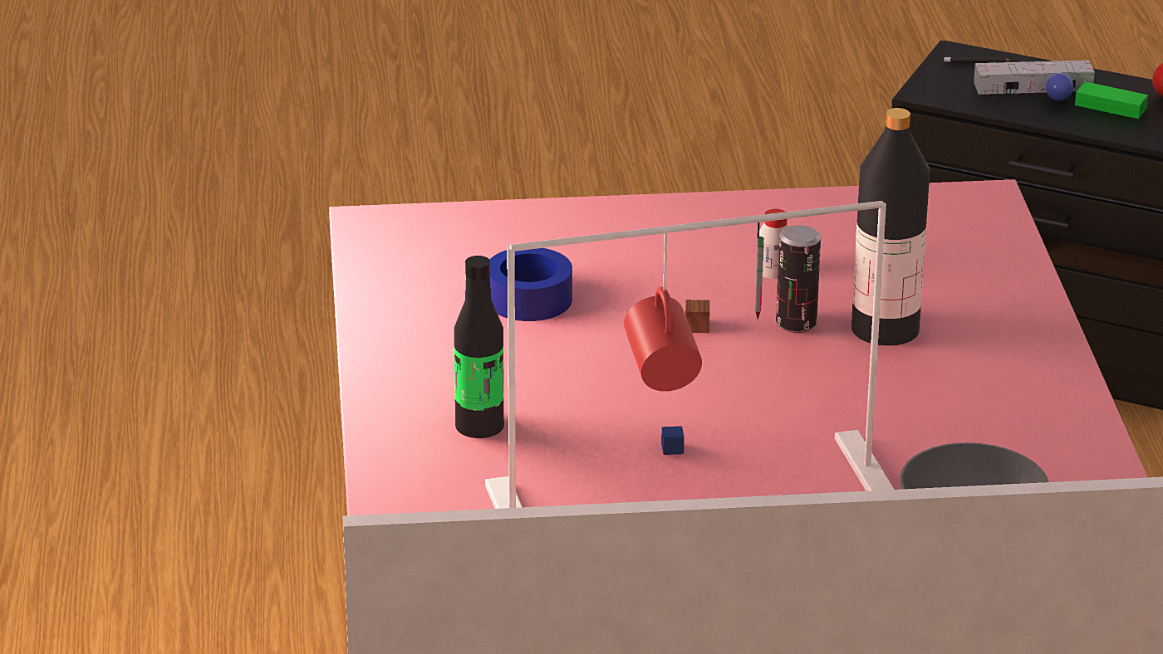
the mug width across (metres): 0.07
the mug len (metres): 0.11
